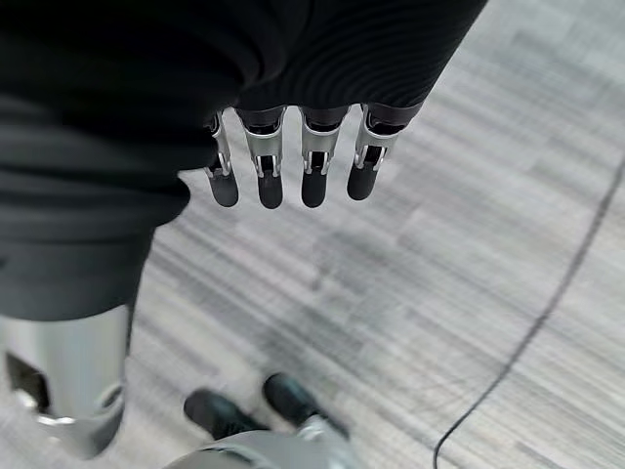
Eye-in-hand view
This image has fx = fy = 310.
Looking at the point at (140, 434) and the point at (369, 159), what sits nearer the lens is the point at (369, 159).
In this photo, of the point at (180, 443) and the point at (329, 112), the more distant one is the point at (180, 443).
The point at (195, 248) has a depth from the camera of 65.6 cm.
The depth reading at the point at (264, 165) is 16.3 cm.
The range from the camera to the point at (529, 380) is 56.8 cm.
